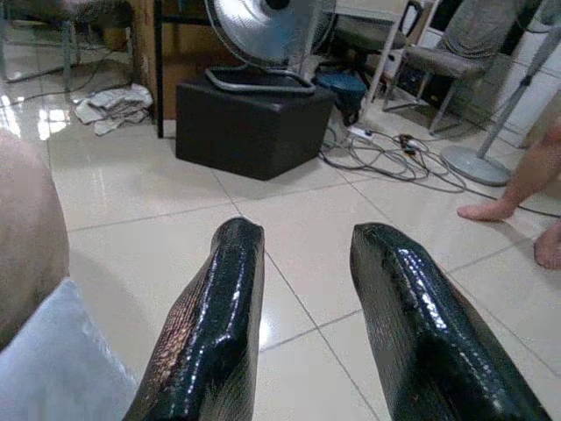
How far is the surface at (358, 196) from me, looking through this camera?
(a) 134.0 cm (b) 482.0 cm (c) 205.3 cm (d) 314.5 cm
a
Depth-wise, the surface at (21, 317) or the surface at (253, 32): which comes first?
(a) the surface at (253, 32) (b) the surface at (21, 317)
b
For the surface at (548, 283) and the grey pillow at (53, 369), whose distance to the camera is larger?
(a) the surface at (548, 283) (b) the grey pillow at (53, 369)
a
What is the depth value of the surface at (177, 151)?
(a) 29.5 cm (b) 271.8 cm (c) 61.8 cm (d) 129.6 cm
d
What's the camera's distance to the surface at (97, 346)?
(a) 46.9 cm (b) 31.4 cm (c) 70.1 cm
a
